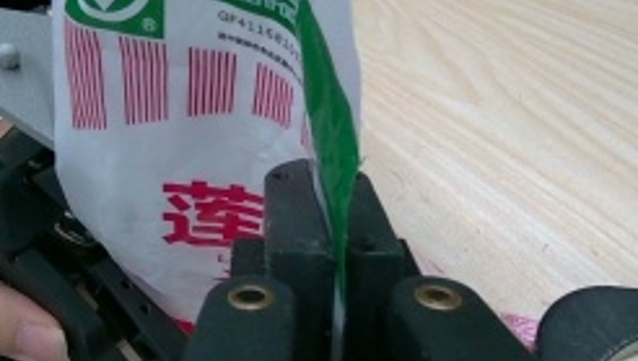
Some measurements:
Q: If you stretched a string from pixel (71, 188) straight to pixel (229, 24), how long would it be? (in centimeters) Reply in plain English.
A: Going straight from pixel (71, 188) to pixel (229, 24) covers 7.0 cm.
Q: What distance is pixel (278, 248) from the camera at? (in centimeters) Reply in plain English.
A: From where the picture was taken, pixel (278, 248) is about 8.0 cm away.
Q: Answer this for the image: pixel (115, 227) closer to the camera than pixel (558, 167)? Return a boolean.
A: true
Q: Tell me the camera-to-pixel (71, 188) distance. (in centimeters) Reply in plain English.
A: The estimated depth of pixel (71, 188) from the camera is 13.7 cm.
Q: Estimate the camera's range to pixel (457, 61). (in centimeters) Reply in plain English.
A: Pixel (457, 61) sits 31.1 cm from the camera.
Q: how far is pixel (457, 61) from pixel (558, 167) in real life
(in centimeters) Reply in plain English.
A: The actual distance between pixel (558, 167) and pixel (457, 61) is close to 8.3 cm.
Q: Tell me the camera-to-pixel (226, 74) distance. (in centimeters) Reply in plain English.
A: Along the camera's viewing axis, pixel (226, 74) is 10.4 cm out.
